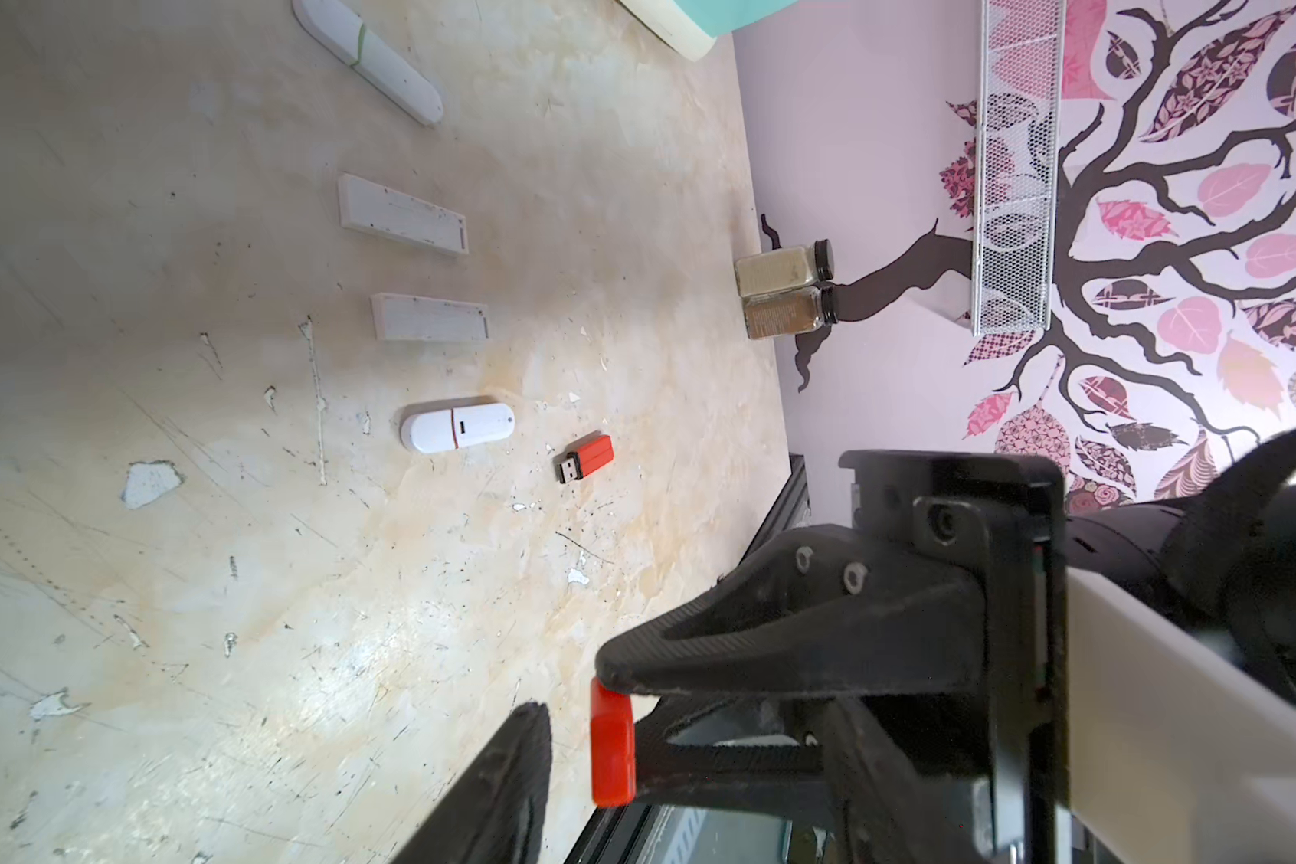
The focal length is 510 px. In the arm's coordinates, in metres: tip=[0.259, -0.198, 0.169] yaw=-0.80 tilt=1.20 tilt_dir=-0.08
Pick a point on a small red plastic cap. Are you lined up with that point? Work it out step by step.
Small red plastic cap: pixel (613, 754)
Spot straight below the gripper: (622, 721)
Offset right in the picture ~ -0.002 m
Offset up in the picture ~ -0.005 m
Picture right, in the arm's axes = (cos(yaw), sin(yaw)) = (cos(-0.80), sin(-0.80)) = (0.697, -0.717)
Picture up, in the arm's axes = (-sin(yaw), cos(yaw)) = (0.717, 0.697)
Move = offset right * picture right + offset up * picture up = -0.002 * (0.697, -0.717) + (-0.005) * (0.717, 0.697) = (-0.005, -0.002) m
Goal = tip + move = (0.259, -0.198) + (-0.005, -0.002) = (0.254, -0.200) m
Length of the move = sqrt((-0.005)**2 + (-0.002)**2) = 0.005 m
Lined up (within 0.02 m)? 0.005 < 0.02, so yes
